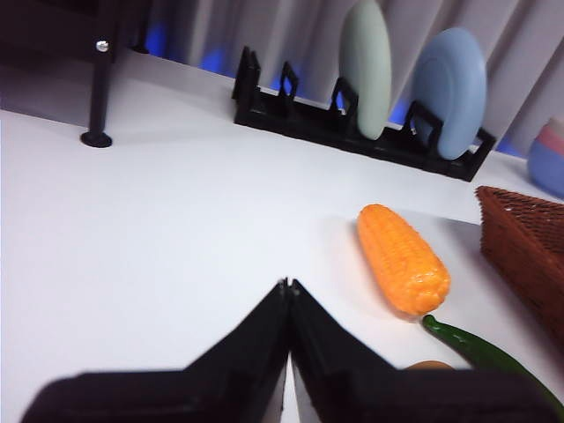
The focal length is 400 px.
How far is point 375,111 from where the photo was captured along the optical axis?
55.7 centimetres

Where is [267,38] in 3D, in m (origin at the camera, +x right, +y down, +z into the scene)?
(-0.037, -0.305, 0.703)

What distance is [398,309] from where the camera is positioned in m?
0.327

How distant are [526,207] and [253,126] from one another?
0.357 metres

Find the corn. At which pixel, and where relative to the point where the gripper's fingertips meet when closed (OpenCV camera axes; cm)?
(402, 258), offset (8.9, 1.0, 18.0)

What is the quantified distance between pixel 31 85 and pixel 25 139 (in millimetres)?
129

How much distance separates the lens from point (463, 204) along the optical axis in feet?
1.884

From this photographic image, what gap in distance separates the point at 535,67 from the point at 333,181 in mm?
633

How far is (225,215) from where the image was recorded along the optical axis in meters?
0.358

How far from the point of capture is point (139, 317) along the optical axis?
0.241 meters

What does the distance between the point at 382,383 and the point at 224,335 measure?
0.210 m

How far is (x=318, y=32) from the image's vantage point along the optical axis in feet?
2.405

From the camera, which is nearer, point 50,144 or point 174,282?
point 174,282

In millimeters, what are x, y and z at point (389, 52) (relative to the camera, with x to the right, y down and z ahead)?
(127, -203, 511)

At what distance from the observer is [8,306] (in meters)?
0.220

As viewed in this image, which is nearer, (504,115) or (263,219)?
(263,219)

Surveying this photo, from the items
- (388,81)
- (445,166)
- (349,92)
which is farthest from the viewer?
(445,166)

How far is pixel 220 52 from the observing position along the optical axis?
72.7cm
